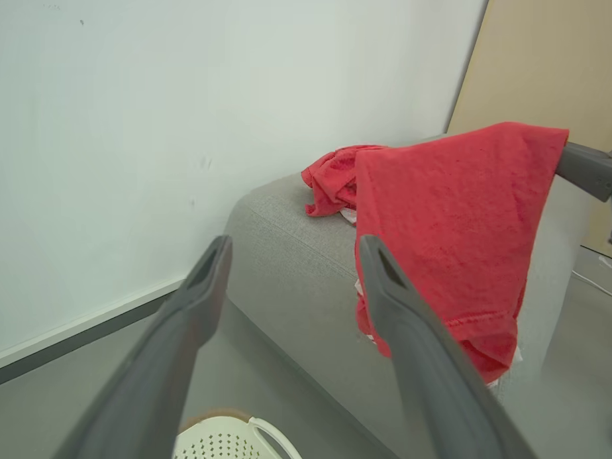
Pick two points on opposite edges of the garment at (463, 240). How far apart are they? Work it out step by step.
Physical size ≈ 13.4 cm
Edges: (358, 215), (529, 257)
Size in the image = sqrt((529 - 358)^2 + (257 - 215)^2) = 176 px
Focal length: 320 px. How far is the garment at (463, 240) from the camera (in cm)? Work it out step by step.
Depth = focal length * physical size / size in the image = 320 * 13.4 / 176 = 24.4 cm
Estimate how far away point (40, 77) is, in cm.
42.8
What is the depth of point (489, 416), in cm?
5.8
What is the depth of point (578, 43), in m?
1.06
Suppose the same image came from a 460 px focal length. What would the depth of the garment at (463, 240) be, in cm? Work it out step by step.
Depth = focal length * physical size / size in the image = 460 * 13.4 / 176 = 35.0 cm
